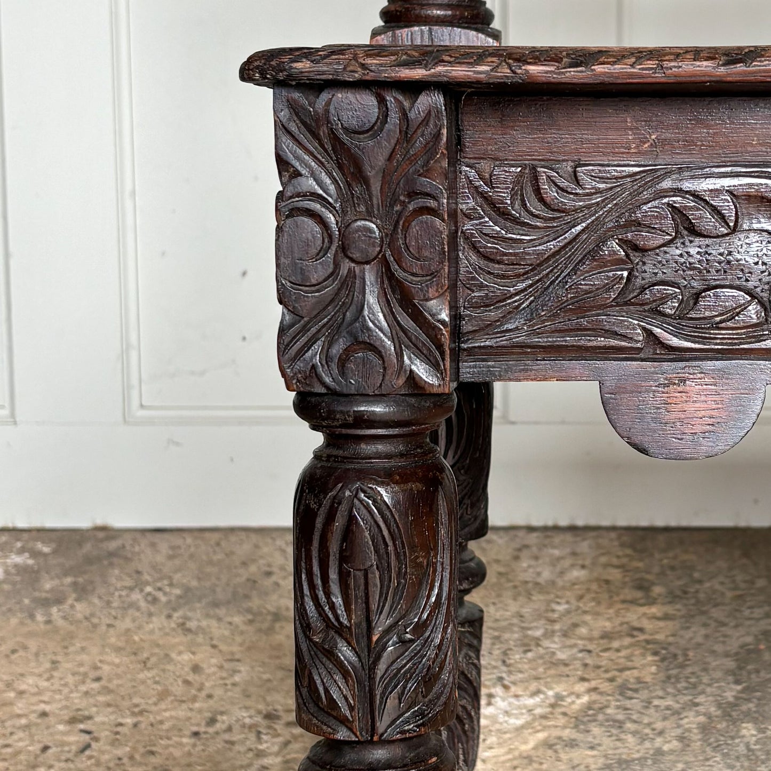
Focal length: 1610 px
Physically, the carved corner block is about 12.5 cm in length.
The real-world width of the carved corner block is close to 7.0 cm.
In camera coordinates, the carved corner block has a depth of 65.7 cm.
